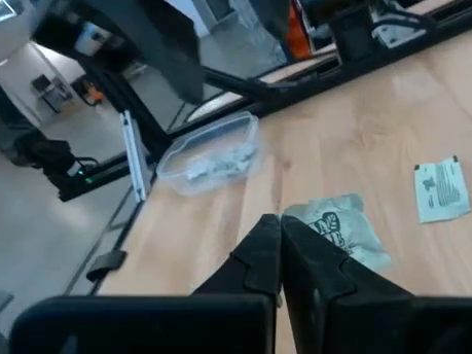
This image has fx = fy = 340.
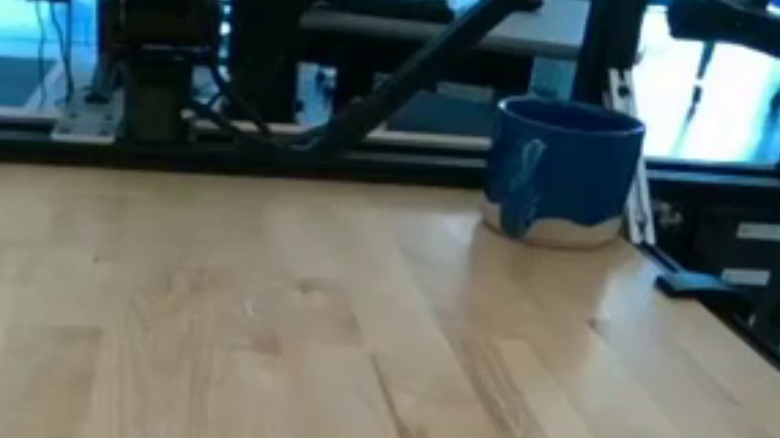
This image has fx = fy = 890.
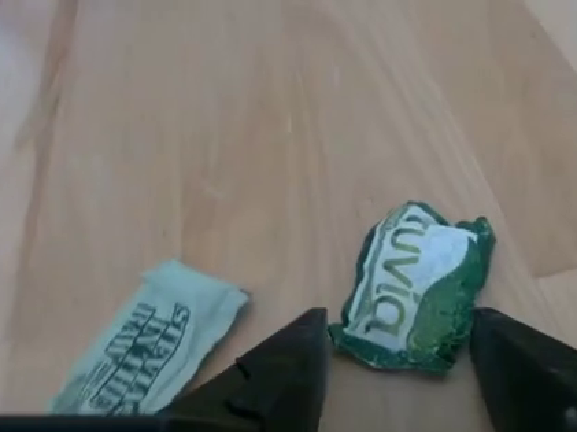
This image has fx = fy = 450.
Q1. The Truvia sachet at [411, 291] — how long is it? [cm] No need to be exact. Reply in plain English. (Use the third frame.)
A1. Maybe 4 cm.

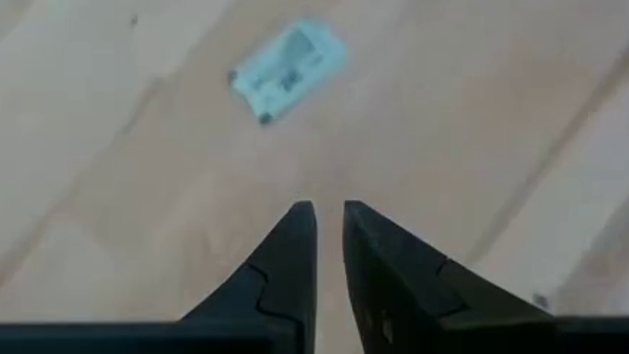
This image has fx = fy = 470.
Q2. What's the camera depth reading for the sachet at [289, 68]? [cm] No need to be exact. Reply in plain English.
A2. 25 cm.

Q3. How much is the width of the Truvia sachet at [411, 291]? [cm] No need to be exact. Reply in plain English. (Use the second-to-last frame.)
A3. It's about 3 cm across.

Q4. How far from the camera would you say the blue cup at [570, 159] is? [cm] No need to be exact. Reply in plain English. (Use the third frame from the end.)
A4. Depth: 60 cm.

